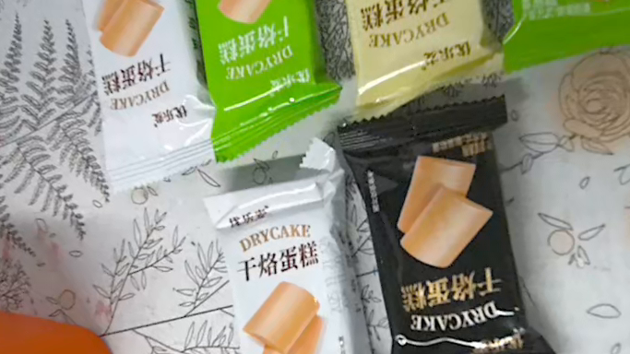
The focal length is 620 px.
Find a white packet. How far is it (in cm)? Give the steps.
Location: (276, 223)
Opposite edges: (234, 297), (351, 274)
Span in pixels = sqrt((351 - 234)^2 + (297 - 274)^2) = 119 px
Actual span ≈ 4.3 cm
Depth = focal length * actual span / span in pixels = 620 * 4.3 / 119 = 22.4 cm
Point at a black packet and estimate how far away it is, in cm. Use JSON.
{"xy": [466, 346], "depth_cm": 19.0}
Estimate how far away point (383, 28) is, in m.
0.203
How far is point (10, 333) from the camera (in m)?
0.238
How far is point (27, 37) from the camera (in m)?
0.278
